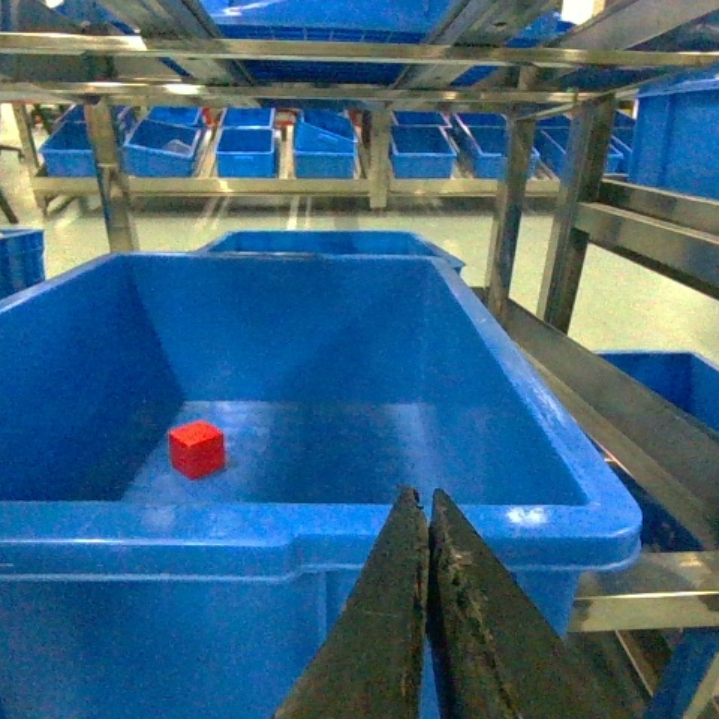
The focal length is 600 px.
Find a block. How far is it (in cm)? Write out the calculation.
Pixel: (195, 450)
Opposite edges: (169, 453), (226, 445)
Span in the image = sqrt((226 - 169)**2 + (453 - 445)**2) = 58 px
True span ~ 5.0 cm
Depth = focal length * true span / span in the image = 600 * 5.0 / 58 = 51.7 cm
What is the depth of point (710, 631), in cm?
47.2
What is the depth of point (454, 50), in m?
0.489
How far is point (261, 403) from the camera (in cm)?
68.3
